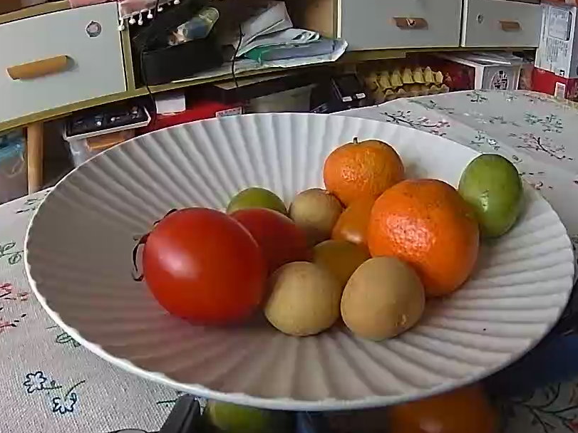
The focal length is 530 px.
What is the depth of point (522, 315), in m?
0.147
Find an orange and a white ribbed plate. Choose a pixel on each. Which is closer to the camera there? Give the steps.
Orange: pixel (421, 223), depth ≈ 16.6 cm
White ribbed plate: pixel (84, 229), depth ≈ 20.4 cm
Comparison: 16.6 < 20.4
Closer to the camera: orange
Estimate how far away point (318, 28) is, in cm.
121.0
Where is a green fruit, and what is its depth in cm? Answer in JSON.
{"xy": [488, 184], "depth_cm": 18.6}
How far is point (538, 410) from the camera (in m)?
0.160
